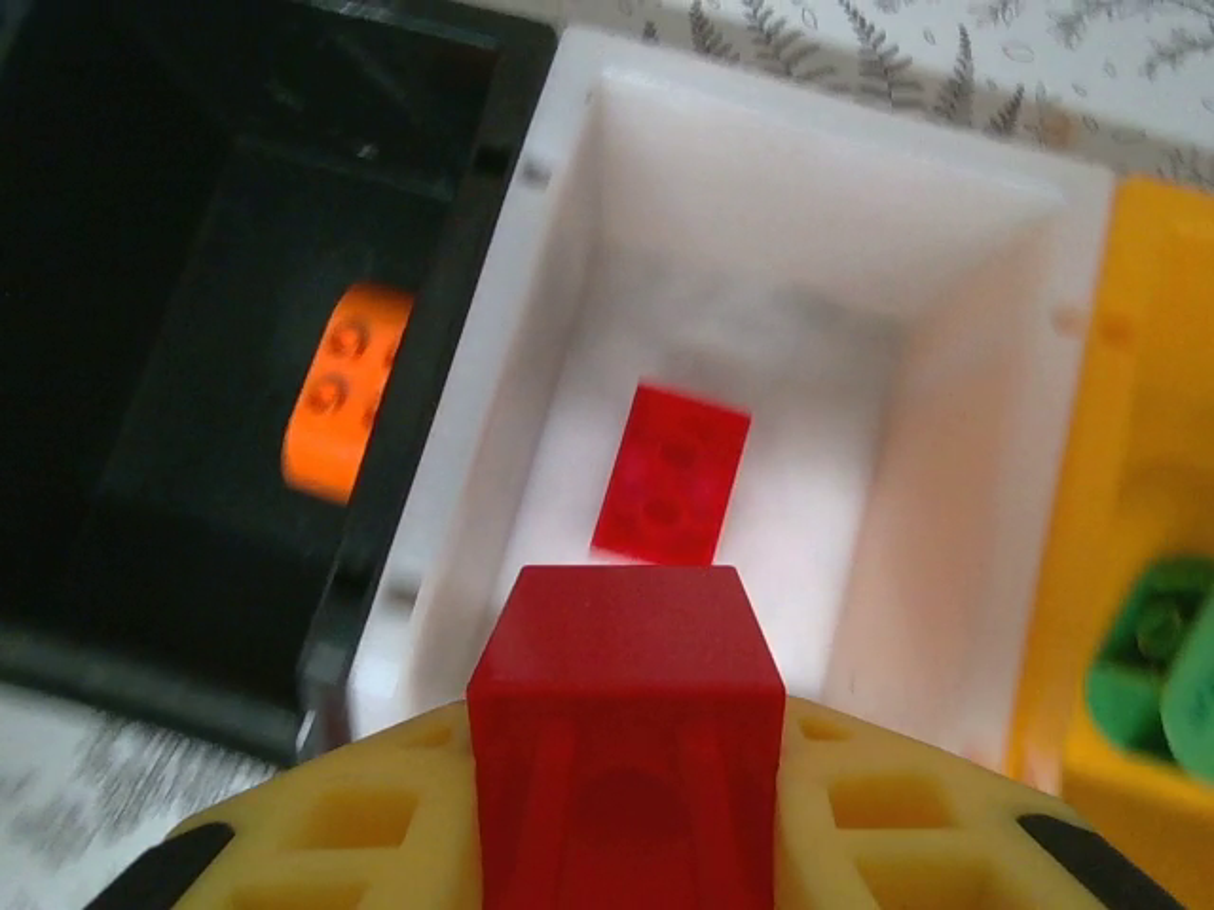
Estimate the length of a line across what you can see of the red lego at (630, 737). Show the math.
Physical size: about 2.7 cm
Edges: (471, 737), (780, 737)
Apparent size = 780 - 471 = 309 px
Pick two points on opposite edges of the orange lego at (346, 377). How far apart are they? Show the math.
Physical size: about 6.1 cm
Edges: (308, 492), (377, 287)
Apparent size = sqrt((377 - 308)^2 + (492 - 287)^2) = 216 px
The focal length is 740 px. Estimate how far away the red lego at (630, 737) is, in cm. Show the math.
Depth = focal length * physical size / apparent size = 740 * 2.7 / 309 = 6.5 cm
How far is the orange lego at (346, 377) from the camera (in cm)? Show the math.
Depth = focal length * physical size / apparent size = 740 * 6.1 / 216 = 20.9 cm
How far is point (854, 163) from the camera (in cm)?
17.1
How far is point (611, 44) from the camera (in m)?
0.156
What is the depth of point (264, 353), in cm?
22.3
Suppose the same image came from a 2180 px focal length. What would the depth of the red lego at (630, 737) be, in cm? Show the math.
Depth = focal length * physical size / apparent size = 2180 * 2.7 / 309 = 19.0 cm
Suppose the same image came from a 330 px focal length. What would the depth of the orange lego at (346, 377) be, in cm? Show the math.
Depth = focal length * physical size / apparent size = 330 * 6.1 / 216 = 9.3 cm
